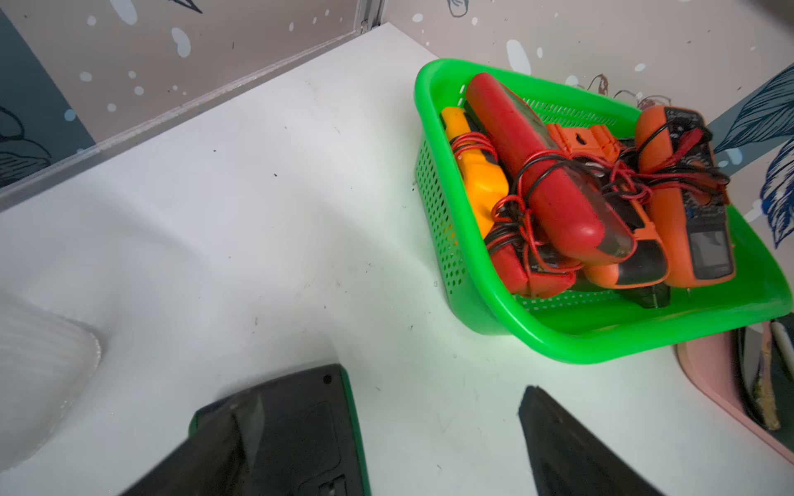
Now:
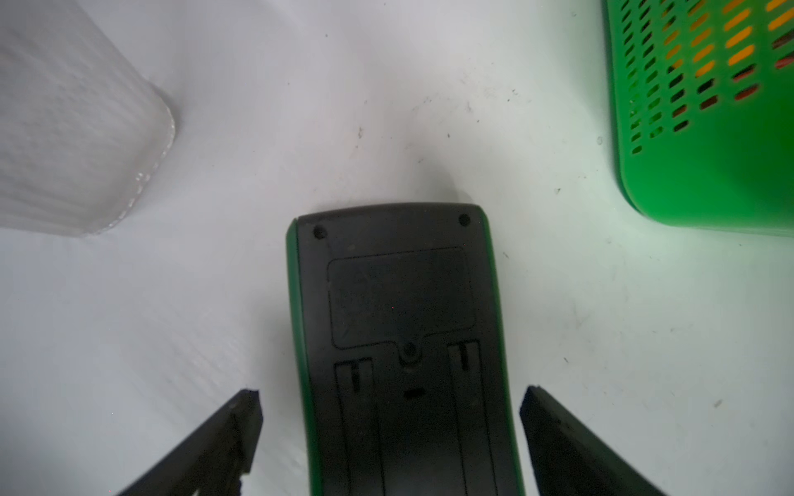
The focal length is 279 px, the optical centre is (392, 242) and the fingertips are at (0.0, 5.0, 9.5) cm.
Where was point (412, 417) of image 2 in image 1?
out of view
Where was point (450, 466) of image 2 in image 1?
out of view
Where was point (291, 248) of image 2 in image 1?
[192, 437]
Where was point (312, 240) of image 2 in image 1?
[208, 428]
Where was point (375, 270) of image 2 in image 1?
[260, 439]
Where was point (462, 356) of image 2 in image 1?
[332, 492]
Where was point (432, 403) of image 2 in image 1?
out of view
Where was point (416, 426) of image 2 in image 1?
out of view
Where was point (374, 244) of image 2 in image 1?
[259, 417]
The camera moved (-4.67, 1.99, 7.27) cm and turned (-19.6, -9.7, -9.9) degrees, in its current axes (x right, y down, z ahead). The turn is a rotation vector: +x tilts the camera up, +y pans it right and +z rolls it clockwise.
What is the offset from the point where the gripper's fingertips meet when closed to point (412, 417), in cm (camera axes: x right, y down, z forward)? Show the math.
Match in image 1: out of view, so can't triangulate
Depth ≈ 10.2 cm
Right of the camera ≈ 0.8 cm
Down from the camera ≈ 6.0 cm
Offset = (right, down, depth) - fingertips = (0.8, 6.0, 10.2) - (0.0, 5.0, 9.5) = (0.8, 1.0, 0.7) cm
Between the fingers? maybe
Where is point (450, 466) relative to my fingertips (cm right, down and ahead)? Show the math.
Match in image 1: out of view, so can't triangulate
Depth ≈ 10.1 cm
Right of the camera ≈ 2.1 cm
Down from the camera ≈ 7.6 cm
Offset = (right, down, depth) - fingertips = (2.1, 7.6, 10.1) - (0.0, 5.0, 9.5) = (2.1, 2.6, 0.6) cm
Between the fingers? no
